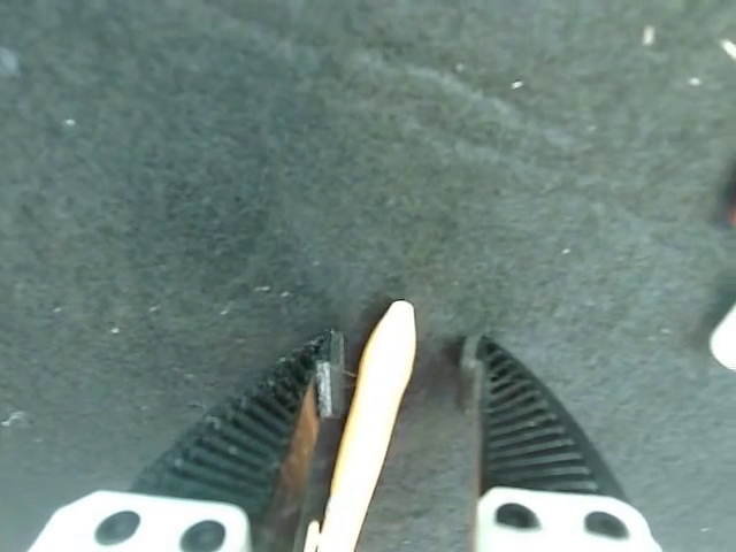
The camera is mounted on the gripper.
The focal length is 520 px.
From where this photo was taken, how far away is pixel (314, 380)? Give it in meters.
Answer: The camera is 0.118 meters from pixel (314, 380).
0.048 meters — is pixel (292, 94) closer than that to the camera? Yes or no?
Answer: No
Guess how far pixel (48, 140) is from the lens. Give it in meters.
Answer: Looks like 0.106 meters.
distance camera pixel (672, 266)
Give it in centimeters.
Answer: Roughly 11.2 centimeters from the viewpoint.
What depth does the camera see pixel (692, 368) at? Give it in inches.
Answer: 5.0 inches or so.
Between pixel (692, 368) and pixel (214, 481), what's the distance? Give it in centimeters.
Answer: roughly 11.3 centimeters
